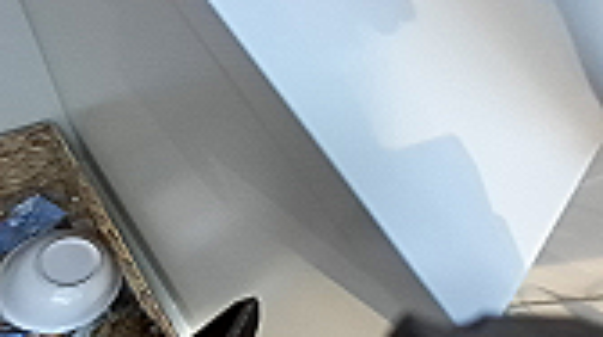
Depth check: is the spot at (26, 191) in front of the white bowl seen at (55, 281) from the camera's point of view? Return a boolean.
false
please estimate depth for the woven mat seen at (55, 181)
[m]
0.531 metres
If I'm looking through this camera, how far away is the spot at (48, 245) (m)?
0.457 metres
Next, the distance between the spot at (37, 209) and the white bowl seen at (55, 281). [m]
0.134 metres
